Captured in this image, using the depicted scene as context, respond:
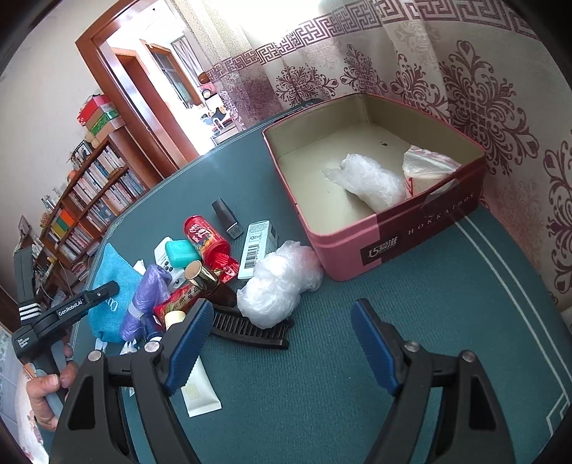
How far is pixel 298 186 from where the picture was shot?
0.26 meters

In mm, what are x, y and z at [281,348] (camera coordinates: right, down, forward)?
(-1, 79, 153)

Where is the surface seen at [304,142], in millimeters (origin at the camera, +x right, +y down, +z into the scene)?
(34, -163, 322)

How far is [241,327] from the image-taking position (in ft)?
0.55

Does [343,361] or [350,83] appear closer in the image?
[343,361]

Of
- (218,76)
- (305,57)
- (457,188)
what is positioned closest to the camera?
(457,188)

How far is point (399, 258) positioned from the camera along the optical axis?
0.16m

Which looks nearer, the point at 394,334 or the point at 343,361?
the point at 394,334

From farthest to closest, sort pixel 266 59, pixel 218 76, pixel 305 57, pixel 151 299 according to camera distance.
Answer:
pixel 218 76 → pixel 266 59 → pixel 305 57 → pixel 151 299

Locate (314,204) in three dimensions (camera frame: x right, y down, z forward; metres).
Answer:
(0.034, -0.044, 0.234)

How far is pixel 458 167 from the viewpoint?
117 millimetres

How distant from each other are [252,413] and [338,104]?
0.39m

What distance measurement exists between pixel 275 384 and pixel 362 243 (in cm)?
11.9

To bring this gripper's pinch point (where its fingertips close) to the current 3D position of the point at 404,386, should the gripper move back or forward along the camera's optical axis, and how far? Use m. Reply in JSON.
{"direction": "back", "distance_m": 0.079}

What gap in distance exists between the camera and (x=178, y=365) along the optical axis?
66 mm

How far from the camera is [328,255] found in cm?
14.6

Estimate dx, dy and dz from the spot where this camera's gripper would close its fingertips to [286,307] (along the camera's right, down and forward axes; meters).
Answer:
(0.001, 0.007, 0.017)

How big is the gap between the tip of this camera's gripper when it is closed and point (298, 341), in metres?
0.05

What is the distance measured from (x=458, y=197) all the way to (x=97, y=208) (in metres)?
2.01

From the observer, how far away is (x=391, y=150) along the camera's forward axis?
240mm

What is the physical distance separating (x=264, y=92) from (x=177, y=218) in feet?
1.46

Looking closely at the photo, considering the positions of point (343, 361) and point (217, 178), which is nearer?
point (343, 361)

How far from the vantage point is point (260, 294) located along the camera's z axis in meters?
0.14

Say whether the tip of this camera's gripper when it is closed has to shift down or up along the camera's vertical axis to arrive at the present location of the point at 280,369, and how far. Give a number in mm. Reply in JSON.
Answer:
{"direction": "down", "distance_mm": 57}

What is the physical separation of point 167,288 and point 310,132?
11.73 inches

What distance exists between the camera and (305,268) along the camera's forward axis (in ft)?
0.53

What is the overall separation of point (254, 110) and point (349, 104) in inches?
14.13
